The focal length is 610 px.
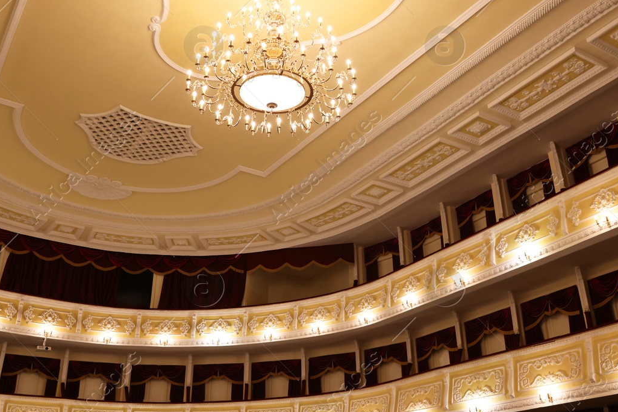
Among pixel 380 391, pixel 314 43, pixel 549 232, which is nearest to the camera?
pixel 314 43

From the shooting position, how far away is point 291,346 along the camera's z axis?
14038 mm

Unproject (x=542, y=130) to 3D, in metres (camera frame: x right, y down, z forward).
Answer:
(3.86, -1.25, 9.98)

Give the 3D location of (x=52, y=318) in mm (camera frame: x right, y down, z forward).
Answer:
(-5514, 2409, 13512)

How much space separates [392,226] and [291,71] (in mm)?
7269

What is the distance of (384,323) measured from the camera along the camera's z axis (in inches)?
484

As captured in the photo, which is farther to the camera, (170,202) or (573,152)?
(170,202)

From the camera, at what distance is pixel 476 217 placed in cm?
1206

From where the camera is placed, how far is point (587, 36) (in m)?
7.97

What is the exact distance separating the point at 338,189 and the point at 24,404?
7.34 meters

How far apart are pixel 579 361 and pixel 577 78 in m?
3.99

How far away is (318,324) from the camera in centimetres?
1314

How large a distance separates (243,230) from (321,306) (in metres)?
2.51

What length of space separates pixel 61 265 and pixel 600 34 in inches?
480

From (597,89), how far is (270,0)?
4.96m

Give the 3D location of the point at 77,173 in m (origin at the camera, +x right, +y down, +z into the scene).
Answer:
(-4.48, -0.64, 11.97)

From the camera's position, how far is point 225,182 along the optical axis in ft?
40.1

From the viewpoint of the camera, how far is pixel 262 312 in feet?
45.5

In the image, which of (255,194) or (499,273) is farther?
(255,194)

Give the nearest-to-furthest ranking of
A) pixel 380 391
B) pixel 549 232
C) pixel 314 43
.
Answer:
pixel 314 43
pixel 549 232
pixel 380 391

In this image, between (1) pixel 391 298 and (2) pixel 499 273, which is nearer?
(2) pixel 499 273

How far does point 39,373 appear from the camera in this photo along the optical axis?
13.7 metres

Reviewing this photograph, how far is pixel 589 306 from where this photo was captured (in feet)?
31.5
